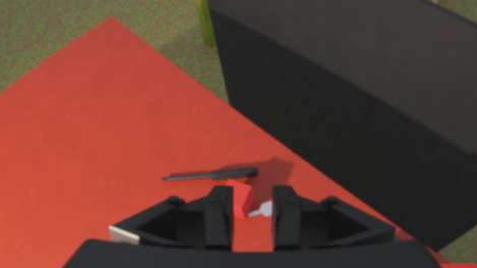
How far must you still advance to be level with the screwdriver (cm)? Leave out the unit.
32.4
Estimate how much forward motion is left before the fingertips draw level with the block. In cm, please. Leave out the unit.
26.4
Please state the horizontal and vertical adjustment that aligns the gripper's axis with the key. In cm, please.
right: 1.7, down: 16.2
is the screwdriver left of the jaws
yes
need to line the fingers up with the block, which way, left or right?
left
